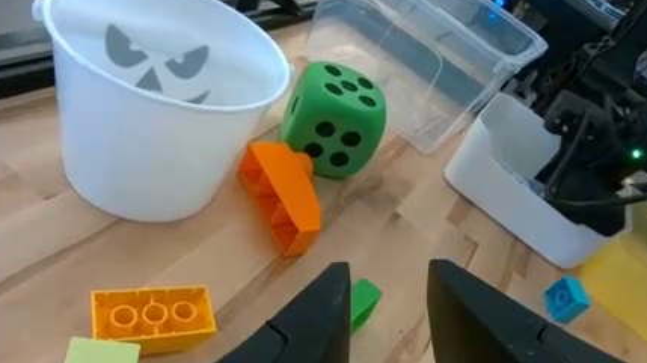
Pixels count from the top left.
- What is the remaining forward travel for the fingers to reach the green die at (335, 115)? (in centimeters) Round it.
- 32 cm ahead.
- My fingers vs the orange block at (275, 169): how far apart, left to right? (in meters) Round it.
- Close to 0.07 m left.
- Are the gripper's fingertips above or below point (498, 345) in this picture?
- In the picture, the gripper's fingertips are above point (498, 345).
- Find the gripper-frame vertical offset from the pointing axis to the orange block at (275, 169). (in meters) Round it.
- It's 0.06 m down.
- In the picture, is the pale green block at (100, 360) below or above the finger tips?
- The pale green block at (100, 360) appears below the finger tips in the picture.
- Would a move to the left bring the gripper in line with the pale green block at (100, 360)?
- Yes
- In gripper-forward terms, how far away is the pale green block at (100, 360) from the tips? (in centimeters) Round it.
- It's 10 cm.
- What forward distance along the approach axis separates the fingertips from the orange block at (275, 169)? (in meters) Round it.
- Still 0.28 m.
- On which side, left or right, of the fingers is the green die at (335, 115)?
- Confirmed: left.
